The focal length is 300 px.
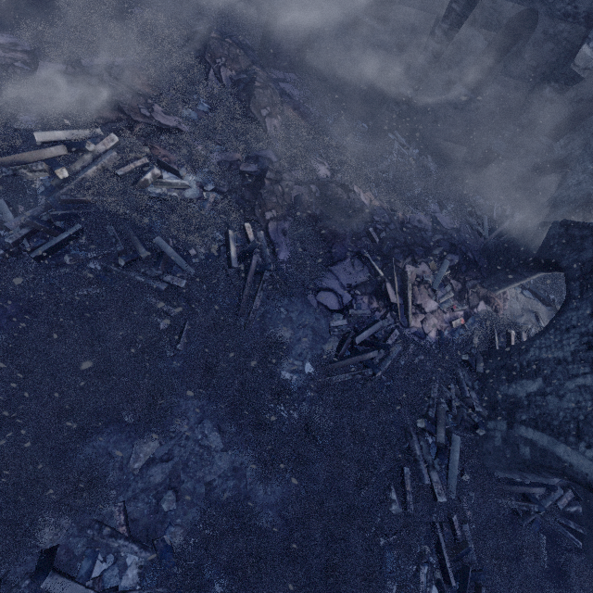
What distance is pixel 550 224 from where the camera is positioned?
9.34 meters

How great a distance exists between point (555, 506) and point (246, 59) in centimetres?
1745

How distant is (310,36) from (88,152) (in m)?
9.36

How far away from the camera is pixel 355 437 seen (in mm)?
7133

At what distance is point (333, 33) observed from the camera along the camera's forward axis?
1102cm

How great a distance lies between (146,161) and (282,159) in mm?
4024

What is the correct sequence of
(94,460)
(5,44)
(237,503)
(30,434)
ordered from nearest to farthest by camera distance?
(30,434)
(94,460)
(237,503)
(5,44)

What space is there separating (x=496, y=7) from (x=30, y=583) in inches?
698

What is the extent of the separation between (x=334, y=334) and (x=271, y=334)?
5.86 feet

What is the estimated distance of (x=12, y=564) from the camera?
457 centimetres

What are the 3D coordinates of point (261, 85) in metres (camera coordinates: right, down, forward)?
(-1.21, -7.36, 10.35)

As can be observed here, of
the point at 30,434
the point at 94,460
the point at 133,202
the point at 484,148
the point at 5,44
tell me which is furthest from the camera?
the point at 484,148

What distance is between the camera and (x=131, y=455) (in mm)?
5594

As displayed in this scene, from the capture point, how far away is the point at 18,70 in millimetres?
7680

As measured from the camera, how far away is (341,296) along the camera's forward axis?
27.9 ft

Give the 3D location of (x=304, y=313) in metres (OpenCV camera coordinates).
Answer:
(0.22, 0.47, 8.15)

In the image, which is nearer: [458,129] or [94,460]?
[94,460]

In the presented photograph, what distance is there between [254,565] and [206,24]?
16398 mm

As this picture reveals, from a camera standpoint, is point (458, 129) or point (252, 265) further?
point (458, 129)

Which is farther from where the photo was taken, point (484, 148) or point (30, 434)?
point (484, 148)

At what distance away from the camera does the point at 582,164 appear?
1076 centimetres

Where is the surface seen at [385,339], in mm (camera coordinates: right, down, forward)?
(2521, 1215, 8359)

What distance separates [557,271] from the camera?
9.24m
